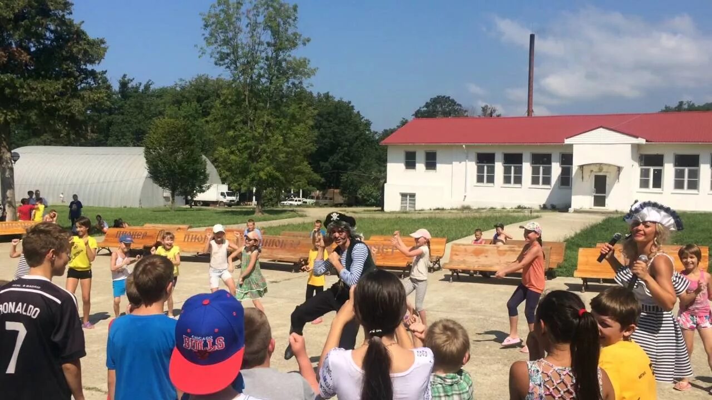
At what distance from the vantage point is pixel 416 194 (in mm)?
44625

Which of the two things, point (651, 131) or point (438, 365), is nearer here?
point (438, 365)

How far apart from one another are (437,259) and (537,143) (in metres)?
26.4

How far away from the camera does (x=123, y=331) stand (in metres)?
3.58

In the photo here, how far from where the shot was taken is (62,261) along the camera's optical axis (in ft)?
12.7

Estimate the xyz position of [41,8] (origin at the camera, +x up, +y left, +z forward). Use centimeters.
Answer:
(760, 1245, 2400)

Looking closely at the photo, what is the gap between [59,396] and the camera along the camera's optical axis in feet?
11.3

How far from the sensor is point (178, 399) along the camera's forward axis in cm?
354

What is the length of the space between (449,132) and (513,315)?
122 feet

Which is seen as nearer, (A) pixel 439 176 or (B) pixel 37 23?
(B) pixel 37 23

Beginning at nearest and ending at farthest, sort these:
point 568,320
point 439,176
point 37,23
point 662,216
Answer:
point 568,320
point 662,216
point 37,23
point 439,176

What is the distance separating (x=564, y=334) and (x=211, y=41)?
41.6 metres

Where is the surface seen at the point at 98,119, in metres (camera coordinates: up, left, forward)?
(3.49, 11.18, 26.25)

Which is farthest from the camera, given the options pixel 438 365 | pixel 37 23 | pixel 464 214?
pixel 464 214

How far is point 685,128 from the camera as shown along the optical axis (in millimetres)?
36500

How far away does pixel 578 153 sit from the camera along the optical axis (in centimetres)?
3712

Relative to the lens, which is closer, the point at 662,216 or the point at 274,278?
the point at 662,216

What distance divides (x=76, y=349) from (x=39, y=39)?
2435 centimetres

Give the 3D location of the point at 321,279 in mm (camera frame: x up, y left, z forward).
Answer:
(-1194, 520, 9055)

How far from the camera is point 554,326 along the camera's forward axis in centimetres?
303

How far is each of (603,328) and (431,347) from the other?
109 cm

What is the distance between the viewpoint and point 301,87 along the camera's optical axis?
42.2 meters

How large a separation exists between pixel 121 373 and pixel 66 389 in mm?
306
